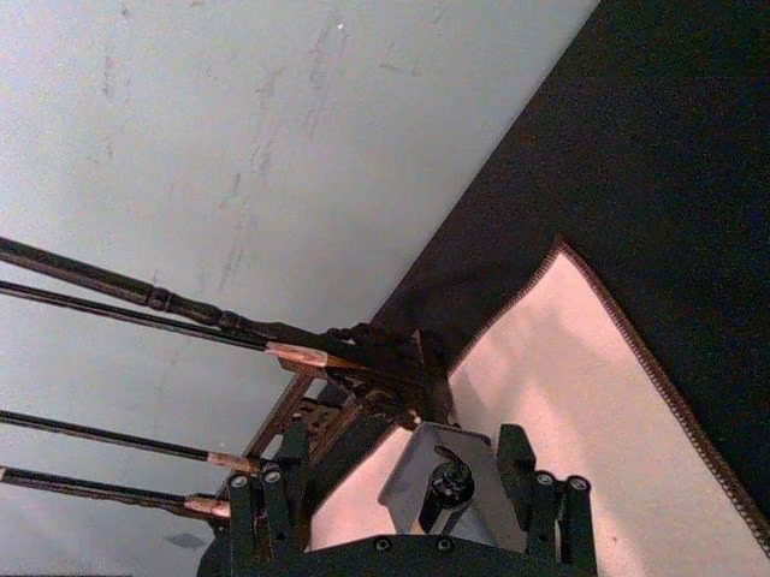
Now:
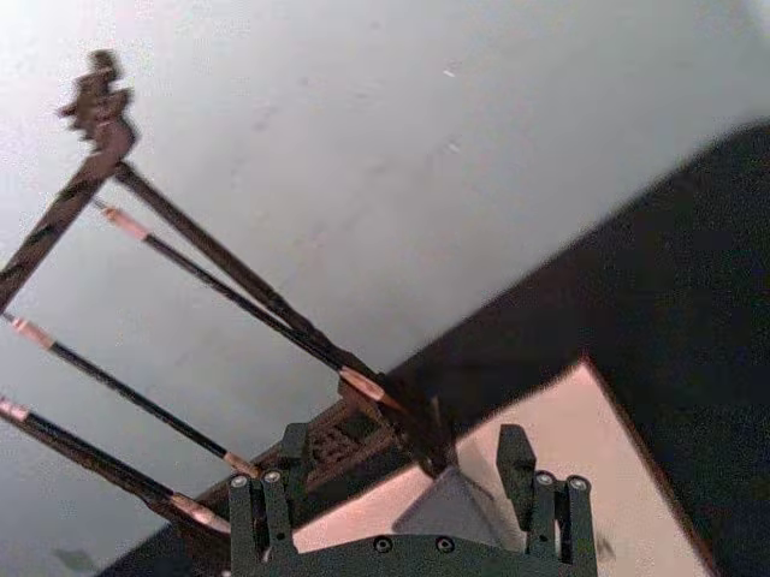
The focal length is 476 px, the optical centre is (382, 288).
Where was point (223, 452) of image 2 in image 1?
[204, 455]
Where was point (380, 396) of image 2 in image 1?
[325, 361]
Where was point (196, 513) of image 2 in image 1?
[217, 510]
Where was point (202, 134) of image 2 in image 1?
[55, 120]
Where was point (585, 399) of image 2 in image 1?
[571, 297]
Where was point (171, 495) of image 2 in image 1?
[184, 502]
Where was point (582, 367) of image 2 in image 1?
[562, 257]
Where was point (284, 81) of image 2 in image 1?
[103, 20]
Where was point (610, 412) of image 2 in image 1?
[602, 309]
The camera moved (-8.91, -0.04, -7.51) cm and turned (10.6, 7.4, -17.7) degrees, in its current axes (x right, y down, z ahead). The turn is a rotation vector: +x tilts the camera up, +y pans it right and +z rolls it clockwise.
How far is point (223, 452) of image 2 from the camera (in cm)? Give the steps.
Match in image 1: (204, 455)
Lens distortion: small
Without the rotation = (204, 455) rotated by (-10.6, -7.4, 17.7) degrees = (48, 492)
Parallax in x = 48 - 223 = -175 px
Pixels from centre = 48 - 382 = -334 px
Depth = (focal length * move right - pixels from centre * move ahead) / parallax = (476 * (-8.91) - (-334) * (-7.51)) / (-175) = (-4241.16 - 2508.34) / (-175) = -6749.5 / (-175) = 38.6 cm
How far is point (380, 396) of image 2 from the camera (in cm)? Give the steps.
Match in image 1: (325, 361)
Lens distortion: small
Without the rotation = (325, 361) rotated by (-10.6, -7.4, 17.7) degrees = (223, 424)
Parallax in x = 223 - 380 = -157 px
Pixels from centre = 223 - 382 = -159 px
Depth = (focal length * move right - pixels from centre * move ahead) / parallax = (476 * (-8.91) - (-159) * (-7.51)) / (-157) = (-4241.16 - 1194.09) / (-157) = -5435.25 / (-157) = 34.6 cm
